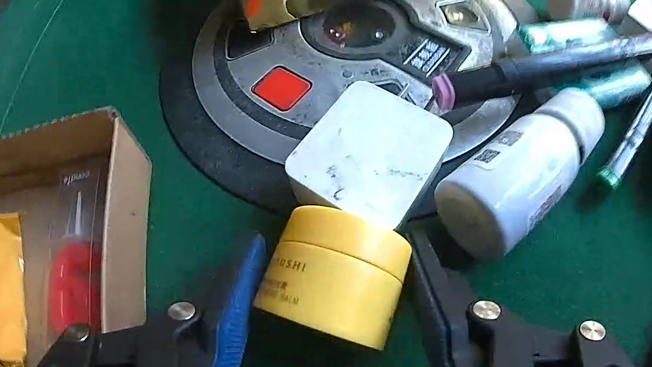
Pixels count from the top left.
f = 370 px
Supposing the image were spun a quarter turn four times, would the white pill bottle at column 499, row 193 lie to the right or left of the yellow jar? right
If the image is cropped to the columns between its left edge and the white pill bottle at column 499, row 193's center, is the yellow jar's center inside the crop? yes
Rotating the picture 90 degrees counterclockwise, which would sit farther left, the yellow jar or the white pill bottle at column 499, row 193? the white pill bottle
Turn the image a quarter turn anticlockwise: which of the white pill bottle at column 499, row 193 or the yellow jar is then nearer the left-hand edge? the white pill bottle
